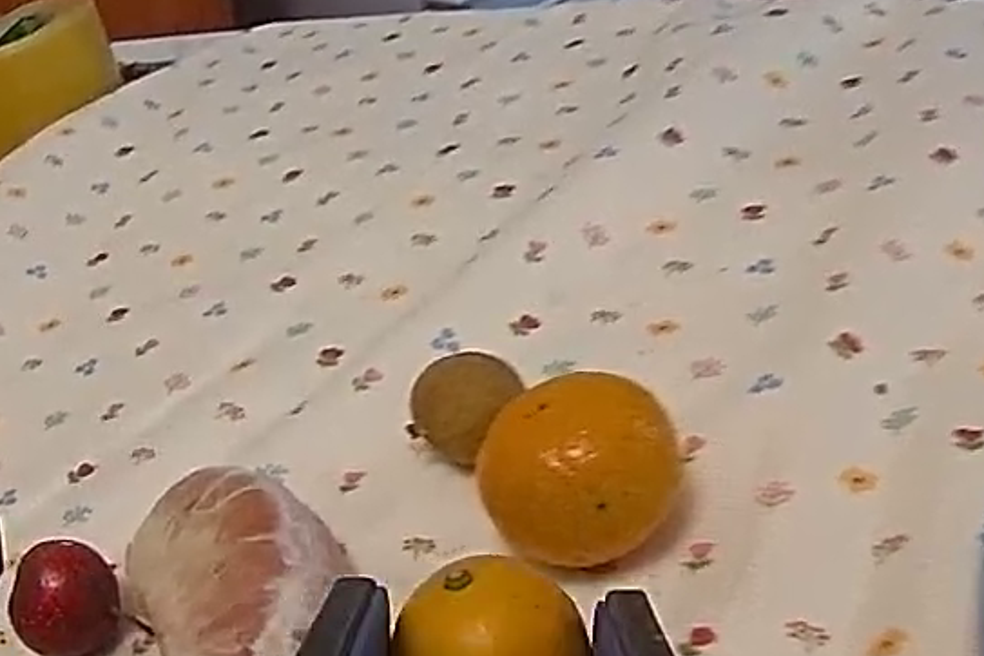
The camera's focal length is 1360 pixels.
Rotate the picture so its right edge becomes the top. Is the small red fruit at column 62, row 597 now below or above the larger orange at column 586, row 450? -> Below
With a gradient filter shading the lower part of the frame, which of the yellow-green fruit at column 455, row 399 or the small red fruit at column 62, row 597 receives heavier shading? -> The small red fruit
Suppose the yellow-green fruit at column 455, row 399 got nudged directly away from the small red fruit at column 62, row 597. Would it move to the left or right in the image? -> Right
